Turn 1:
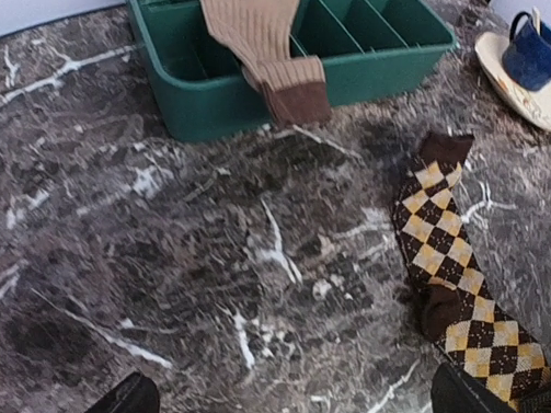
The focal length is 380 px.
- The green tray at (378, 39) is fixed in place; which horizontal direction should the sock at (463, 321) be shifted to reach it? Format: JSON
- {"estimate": "left"}
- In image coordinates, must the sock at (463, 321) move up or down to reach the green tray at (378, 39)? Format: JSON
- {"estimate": "up"}
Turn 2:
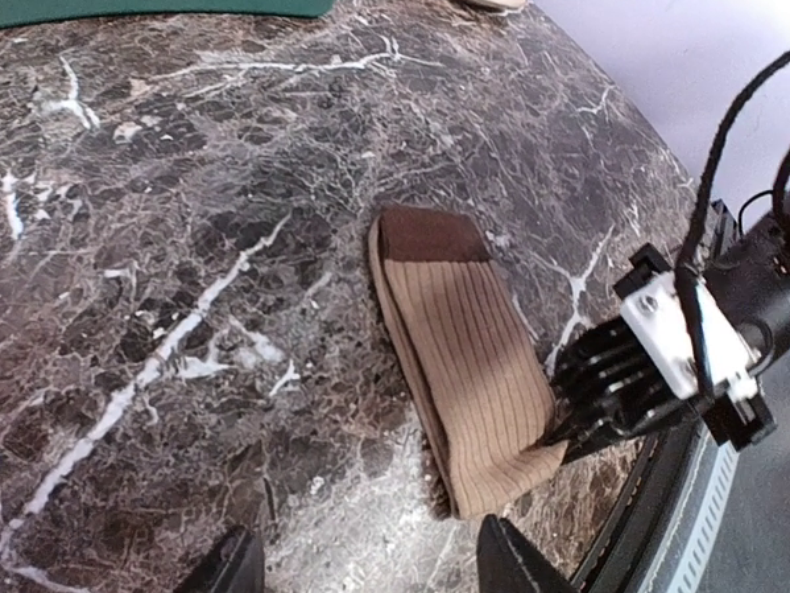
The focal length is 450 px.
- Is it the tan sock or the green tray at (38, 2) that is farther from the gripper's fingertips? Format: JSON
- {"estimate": "green tray"}
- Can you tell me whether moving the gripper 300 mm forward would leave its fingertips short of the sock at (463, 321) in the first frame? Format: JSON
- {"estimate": false}
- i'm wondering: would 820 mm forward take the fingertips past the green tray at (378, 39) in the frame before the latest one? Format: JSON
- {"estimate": true}
